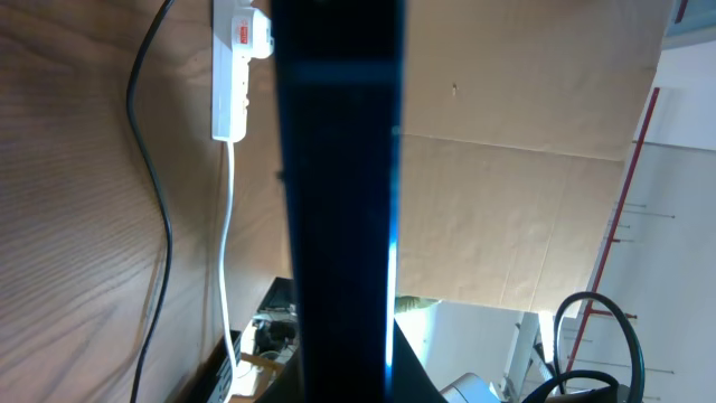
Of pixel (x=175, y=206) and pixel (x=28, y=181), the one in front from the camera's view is pixel (x=28, y=181).
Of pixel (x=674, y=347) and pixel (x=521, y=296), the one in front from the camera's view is pixel (x=521, y=296).
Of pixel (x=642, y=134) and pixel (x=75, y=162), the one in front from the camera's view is pixel (x=75, y=162).
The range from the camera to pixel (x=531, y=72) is 803 millimeters.
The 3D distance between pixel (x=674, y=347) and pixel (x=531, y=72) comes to 4395 millimeters.
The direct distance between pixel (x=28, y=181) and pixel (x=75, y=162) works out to 35 millimeters.
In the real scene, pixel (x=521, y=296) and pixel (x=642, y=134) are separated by 3127 millimeters, point to point.
